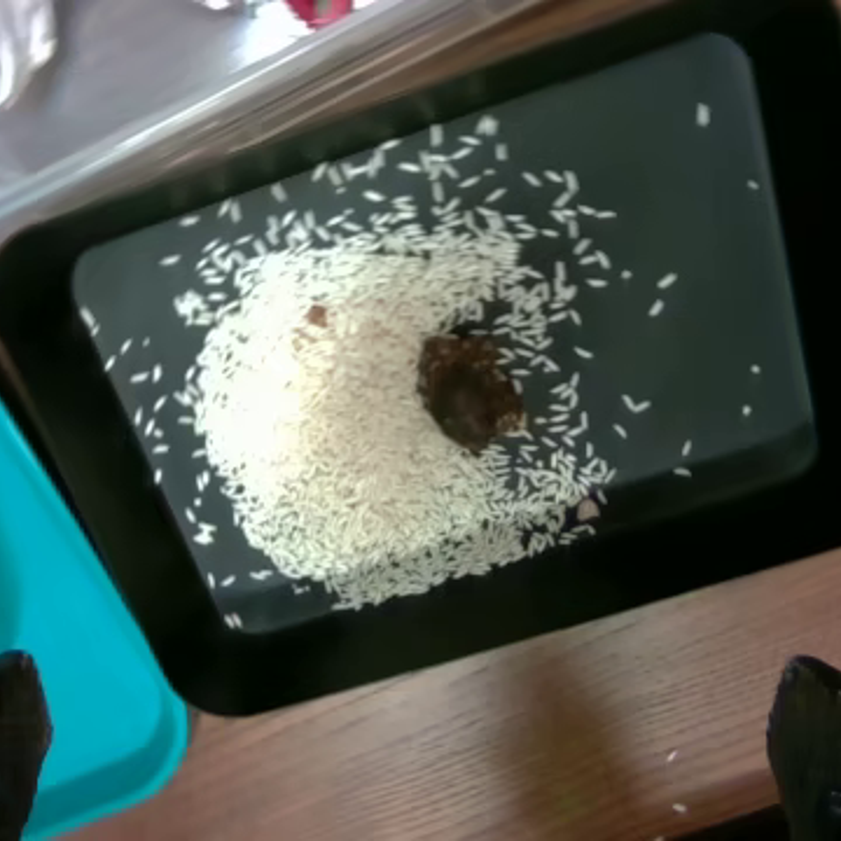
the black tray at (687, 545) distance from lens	29.0 cm.
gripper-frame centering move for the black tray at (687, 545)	10.8 cm to the right, 9.4 cm down.
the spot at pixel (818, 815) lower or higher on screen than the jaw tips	Lower.
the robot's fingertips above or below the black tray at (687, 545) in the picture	Below.
